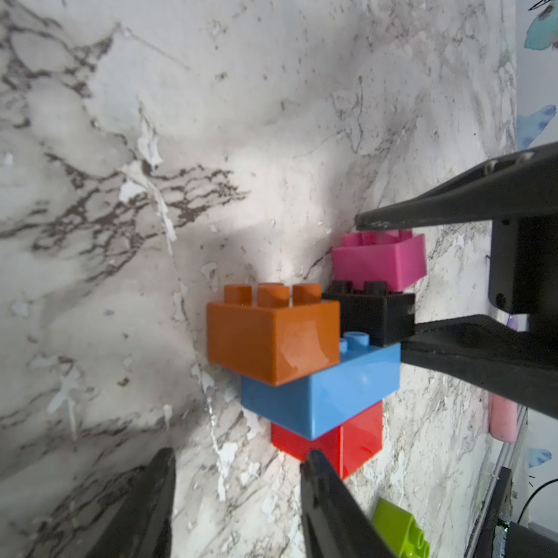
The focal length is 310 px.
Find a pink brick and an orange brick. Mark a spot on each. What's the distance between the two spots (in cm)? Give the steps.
Pink brick: pixel (385, 254), depth ~ 12.5 cm
Orange brick: pixel (274, 342), depth ~ 8.4 cm
Offset across the image ~ 5.6 cm
Depth offset = 12.5 - 8.4 = 4.1 cm
Straight-line distance = sqrt(offset across the image**2 + depth offset**2) = sqrt(5.6**2 + 4.1**2) = 6.9 cm
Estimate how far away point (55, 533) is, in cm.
7.9
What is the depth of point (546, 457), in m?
0.582
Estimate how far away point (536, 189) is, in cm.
9.6
